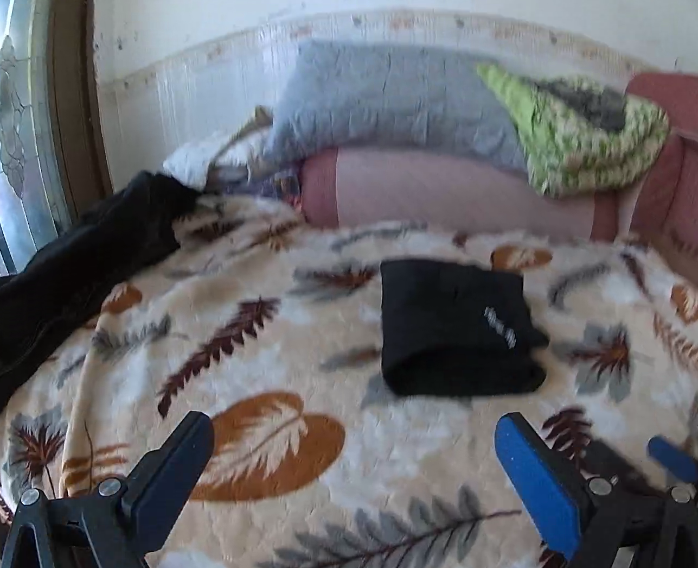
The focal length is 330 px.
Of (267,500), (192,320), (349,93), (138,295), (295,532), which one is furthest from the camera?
(349,93)

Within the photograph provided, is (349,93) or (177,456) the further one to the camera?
(349,93)

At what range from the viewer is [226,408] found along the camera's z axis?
284mm

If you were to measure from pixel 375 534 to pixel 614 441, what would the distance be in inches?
9.22

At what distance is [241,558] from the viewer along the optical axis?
16.2 centimetres

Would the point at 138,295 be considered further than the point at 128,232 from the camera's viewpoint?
No

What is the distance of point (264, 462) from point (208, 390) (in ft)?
0.359

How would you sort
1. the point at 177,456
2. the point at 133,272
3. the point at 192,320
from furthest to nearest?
the point at 133,272, the point at 192,320, the point at 177,456

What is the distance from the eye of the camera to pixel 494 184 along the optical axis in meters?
0.657

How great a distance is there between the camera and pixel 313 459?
23.6 centimetres

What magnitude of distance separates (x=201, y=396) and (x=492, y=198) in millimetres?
665

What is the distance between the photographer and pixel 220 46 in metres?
0.830

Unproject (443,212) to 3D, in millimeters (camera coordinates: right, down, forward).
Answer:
(205, -159, 701)

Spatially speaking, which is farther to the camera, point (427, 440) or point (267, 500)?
point (427, 440)

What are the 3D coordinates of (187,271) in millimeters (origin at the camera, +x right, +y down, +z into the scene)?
(-288, -27, 548)

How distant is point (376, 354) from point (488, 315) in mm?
128

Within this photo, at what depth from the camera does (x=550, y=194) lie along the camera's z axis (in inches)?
23.48

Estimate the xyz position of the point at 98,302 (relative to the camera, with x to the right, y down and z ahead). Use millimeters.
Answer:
(-417, 19, 441)

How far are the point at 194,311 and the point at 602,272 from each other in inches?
26.49

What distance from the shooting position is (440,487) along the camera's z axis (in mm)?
206

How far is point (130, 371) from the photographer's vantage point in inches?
12.39

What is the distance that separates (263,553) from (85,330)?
433mm

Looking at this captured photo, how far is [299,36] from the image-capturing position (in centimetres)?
79.7
